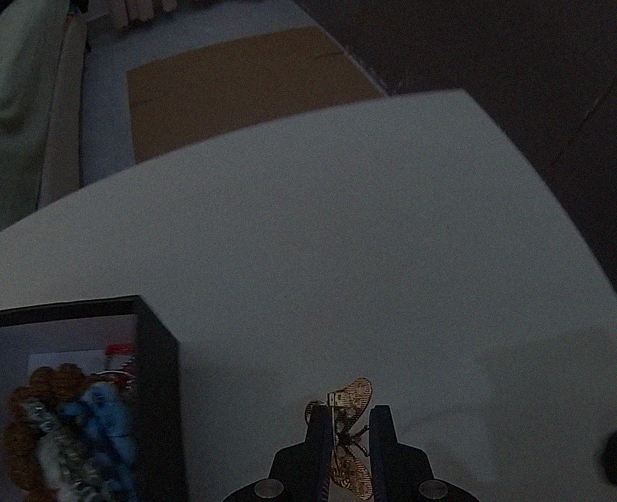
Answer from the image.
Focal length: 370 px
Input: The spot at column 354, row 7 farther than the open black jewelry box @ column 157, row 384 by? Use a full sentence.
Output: Relative to the open black jewelry box @ column 157, row 384, the spot at column 354, row 7 is further back by 827 mm.
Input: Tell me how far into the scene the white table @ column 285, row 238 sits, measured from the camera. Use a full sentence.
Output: From the viewpoint of this photo, the white table @ column 285, row 238 is 209 mm away.
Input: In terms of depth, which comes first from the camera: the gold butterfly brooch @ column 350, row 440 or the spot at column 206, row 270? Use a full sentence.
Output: Of the gold butterfly brooch @ column 350, row 440 and the spot at column 206, row 270, the lower depth value goes to the gold butterfly brooch @ column 350, row 440.
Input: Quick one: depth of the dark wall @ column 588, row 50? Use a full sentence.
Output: The camera sees the dark wall @ column 588, row 50 at a depth of 401 mm.
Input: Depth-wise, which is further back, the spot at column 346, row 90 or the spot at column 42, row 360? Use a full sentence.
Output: For the spot at column 346, row 90 versus the spot at column 42, row 360, the deeper object is the spot at column 346, row 90.
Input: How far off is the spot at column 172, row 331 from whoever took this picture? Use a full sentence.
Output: The depth of the spot at column 172, row 331 is 180 mm.
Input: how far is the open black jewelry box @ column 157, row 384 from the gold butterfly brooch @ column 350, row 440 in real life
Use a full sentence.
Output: A string stretched from the gold butterfly brooch @ column 350, row 440 to the open black jewelry box @ column 157, row 384 would measure 80 mm.
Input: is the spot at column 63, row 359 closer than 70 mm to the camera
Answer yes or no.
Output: no
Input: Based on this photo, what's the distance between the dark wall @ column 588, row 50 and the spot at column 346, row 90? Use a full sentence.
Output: The dark wall @ column 588, row 50 and the spot at column 346, row 90 are 675 mm apart.
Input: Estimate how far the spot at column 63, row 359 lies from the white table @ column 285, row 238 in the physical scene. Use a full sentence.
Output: The distance separating the white table @ column 285, row 238 and the spot at column 63, row 359 is roughly 141 mm.
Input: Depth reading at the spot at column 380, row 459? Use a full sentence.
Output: The spot at column 380, row 459 has a depth from the camera of 82 mm.
